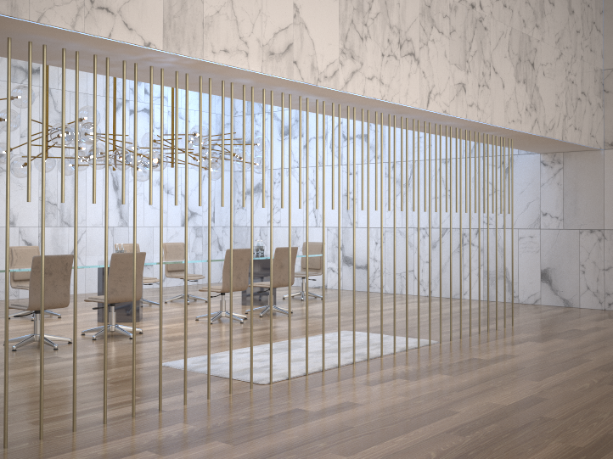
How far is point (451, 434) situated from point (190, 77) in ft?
10.8

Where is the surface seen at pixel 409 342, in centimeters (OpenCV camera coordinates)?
(114, 126, 851)

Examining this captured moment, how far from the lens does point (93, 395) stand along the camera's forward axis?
577 centimetres

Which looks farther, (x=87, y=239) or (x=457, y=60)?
(x=87, y=239)

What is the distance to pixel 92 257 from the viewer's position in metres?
10.6

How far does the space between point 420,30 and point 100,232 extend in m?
8.51

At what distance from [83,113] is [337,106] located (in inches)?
132

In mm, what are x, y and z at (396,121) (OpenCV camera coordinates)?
(1028, -1231, 8633)

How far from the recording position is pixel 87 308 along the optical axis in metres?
11.6

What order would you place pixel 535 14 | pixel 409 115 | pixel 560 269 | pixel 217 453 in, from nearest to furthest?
pixel 217 453 → pixel 409 115 → pixel 535 14 → pixel 560 269

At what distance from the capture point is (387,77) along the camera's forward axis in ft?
23.5

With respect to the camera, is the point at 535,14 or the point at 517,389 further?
the point at 535,14

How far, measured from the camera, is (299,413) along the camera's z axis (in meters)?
5.34

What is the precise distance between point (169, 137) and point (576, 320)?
28.5 feet

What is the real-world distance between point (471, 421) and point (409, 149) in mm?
9410

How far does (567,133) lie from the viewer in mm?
10814

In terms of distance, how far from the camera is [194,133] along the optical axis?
10.4m

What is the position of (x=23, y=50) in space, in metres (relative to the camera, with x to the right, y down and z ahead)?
(-1.90, -1.21, 4.94)

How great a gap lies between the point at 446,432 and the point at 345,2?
3737 millimetres

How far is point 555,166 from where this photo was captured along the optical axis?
12.5 metres

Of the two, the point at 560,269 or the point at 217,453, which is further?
the point at 560,269

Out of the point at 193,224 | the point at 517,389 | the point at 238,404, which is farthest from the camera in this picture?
the point at 193,224

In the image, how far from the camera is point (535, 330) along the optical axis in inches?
381
